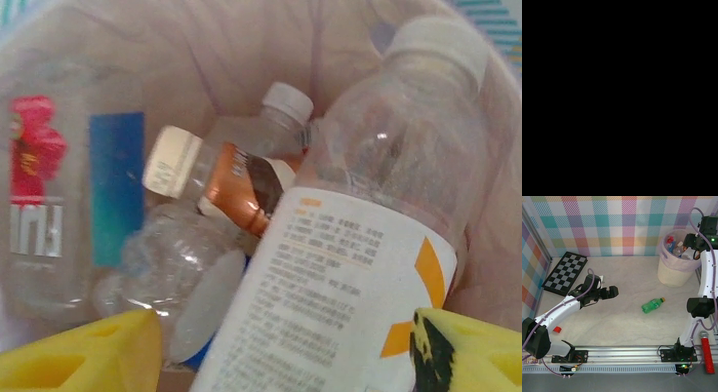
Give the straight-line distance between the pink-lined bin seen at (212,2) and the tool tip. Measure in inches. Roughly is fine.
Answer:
8 inches
